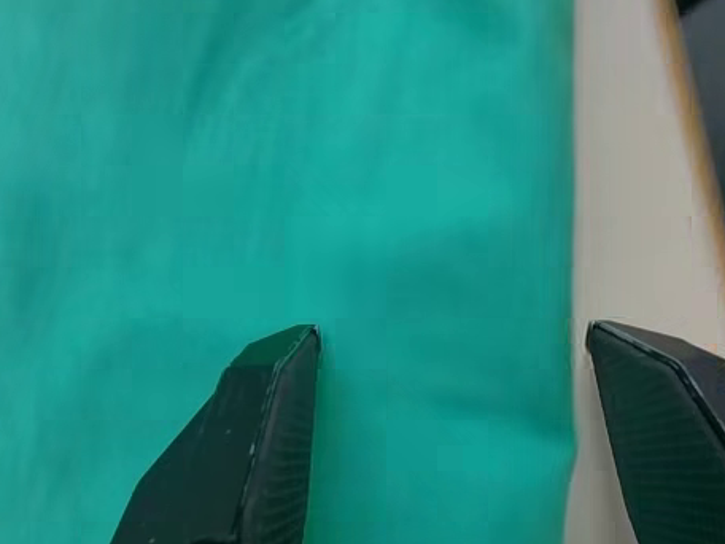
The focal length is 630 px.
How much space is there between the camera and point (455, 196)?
10.2 centimetres

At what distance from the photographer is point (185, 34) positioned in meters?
0.113

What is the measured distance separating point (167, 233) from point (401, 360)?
4.4 cm

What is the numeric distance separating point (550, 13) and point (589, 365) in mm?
61

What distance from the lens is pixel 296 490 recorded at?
7.6 cm

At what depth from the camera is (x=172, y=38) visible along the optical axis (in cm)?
11.3

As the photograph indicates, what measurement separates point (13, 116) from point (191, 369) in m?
0.054

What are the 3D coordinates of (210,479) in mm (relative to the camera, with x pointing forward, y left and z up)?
(63, 15, -21)

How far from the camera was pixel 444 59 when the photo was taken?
10.9 cm

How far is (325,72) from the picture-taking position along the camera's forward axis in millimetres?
112

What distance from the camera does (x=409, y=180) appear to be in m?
0.104

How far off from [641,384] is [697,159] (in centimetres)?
6.8

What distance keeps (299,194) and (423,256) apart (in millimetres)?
24

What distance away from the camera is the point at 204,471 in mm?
64

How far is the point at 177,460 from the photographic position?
0.066 m

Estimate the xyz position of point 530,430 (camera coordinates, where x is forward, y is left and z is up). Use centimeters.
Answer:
(9.4, -2.6, -2.4)

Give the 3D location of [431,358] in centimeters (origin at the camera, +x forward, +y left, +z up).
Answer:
(9.7, -1.1, -1.4)

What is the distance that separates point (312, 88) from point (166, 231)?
3.6 cm
